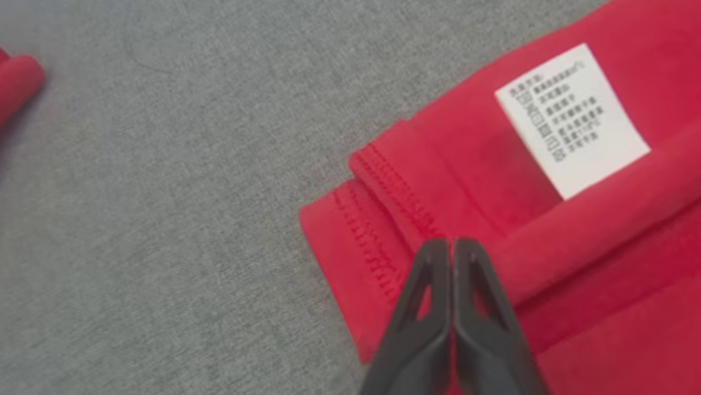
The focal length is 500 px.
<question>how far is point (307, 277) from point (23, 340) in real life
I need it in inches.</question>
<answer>3.9in.</answer>
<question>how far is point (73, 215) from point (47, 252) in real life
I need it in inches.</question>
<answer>0.6in.</answer>
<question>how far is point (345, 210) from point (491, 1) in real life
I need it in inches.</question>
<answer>3.8in.</answer>
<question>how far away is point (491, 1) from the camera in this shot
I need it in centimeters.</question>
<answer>18.0cm.</answer>
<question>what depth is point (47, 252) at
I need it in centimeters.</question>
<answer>19.7cm.</answer>
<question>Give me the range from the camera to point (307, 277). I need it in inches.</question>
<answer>6.2in.</answer>
